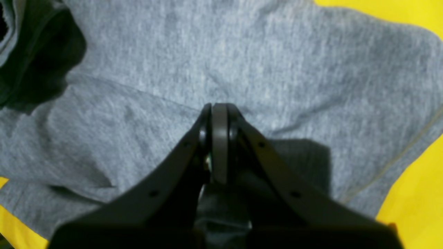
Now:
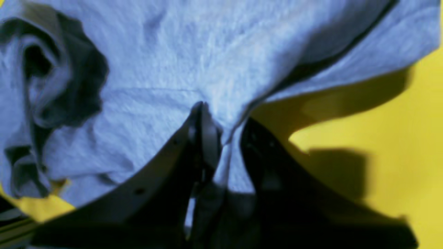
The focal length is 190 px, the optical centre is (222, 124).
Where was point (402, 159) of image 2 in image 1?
out of view
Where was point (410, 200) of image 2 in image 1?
out of view
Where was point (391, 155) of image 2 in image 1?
out of view
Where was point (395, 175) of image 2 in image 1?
out of view
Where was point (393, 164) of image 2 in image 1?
out of view
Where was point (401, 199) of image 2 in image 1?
out of view
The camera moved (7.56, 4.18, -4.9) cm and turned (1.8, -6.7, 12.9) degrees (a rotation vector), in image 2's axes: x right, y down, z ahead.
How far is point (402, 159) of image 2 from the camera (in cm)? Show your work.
Match in image 1: out of view, so can't triangulate
Depth ≈ 13.0 cm
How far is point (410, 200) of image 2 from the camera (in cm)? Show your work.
Match in image 1: out of view, so can't triangulate
Depth ≈ 12.9 cm
